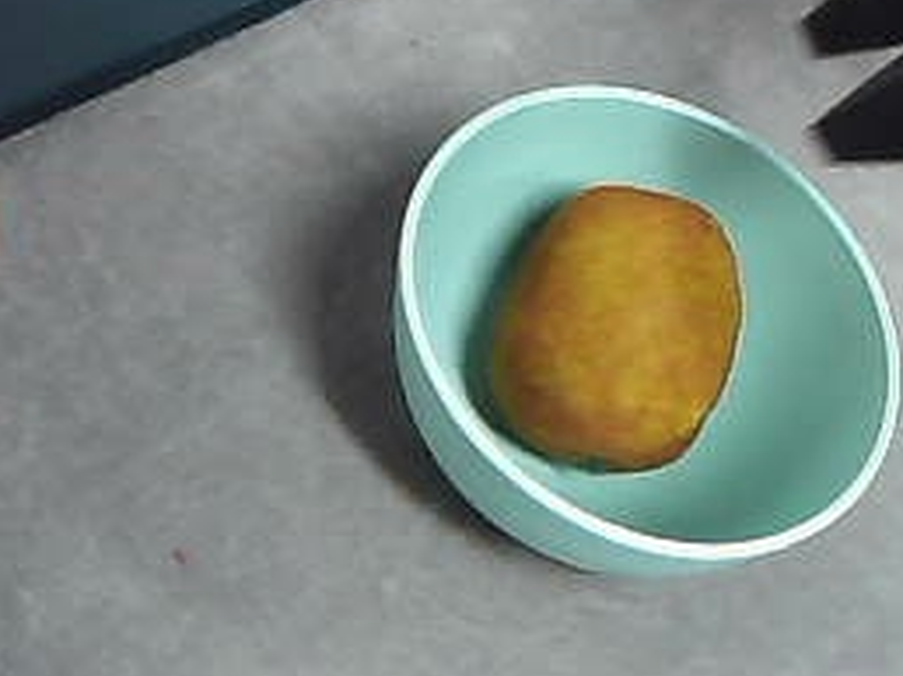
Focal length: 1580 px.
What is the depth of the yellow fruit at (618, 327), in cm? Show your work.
Actual size ~ 6.9 cm
Opposite edges: (588, 465), (648, 192)
Size in the image = sqrt((648 - 588)**2 + (465 - 192)**2) = 280 px
Distance = focal length * actual size / size in the image = 1580 * 6.9 / 280 = 38.9 cm
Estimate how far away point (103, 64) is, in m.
0.378
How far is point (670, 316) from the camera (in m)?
0.368
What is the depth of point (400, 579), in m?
0.358
